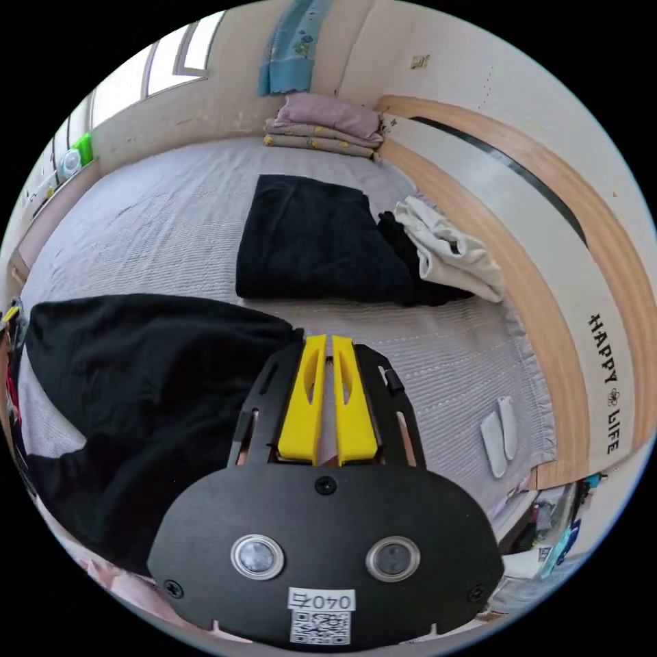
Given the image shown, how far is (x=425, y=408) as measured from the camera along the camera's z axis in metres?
0.329

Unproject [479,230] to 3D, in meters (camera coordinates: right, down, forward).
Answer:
(0.533, -0.381, 0.504)

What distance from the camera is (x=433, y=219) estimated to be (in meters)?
0.398

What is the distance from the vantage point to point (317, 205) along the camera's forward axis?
402mm

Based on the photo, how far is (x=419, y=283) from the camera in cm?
39.3

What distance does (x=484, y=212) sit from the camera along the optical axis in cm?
47.5

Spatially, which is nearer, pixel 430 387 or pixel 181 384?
pixel 181 384

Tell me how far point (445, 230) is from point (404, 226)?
4.48 inches

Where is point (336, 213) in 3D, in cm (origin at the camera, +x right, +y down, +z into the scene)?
(1.2, -30.0, 41.2)

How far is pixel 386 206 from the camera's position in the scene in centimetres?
65.0

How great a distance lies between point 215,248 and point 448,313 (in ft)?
2.047

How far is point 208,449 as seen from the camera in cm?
20.9

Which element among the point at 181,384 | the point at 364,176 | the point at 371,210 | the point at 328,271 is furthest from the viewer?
the point at 364,176

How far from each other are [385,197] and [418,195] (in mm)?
180

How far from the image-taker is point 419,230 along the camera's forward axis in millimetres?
375

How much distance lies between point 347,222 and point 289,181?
0.658 ft

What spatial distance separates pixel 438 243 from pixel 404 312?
17.2 cm

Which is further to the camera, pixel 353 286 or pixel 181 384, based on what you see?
pixel 353 286

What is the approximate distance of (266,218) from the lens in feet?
1.137

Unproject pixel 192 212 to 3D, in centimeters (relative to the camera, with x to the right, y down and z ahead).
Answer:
(-44.7, -39.8, 44.4)

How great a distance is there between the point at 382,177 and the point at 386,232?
2.342ft

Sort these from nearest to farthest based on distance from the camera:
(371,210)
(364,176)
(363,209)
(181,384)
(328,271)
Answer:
(181,384) < (328,271) < (363,209) < (371,210) < (364,176)

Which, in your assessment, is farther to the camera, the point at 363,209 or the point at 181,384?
the point at 363,209
